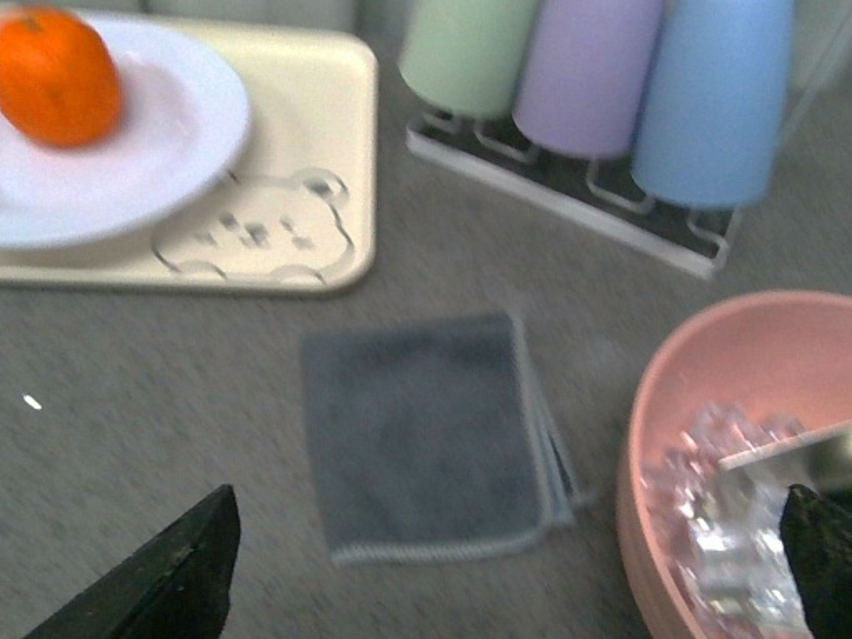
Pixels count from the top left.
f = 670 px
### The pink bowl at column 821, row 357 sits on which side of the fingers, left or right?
right

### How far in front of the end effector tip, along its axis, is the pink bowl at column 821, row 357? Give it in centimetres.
19.2

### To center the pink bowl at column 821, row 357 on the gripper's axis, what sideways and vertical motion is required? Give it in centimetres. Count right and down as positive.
16.9, 8.7

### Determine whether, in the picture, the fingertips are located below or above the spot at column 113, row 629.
above

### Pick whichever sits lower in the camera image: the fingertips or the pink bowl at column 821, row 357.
the fingertips

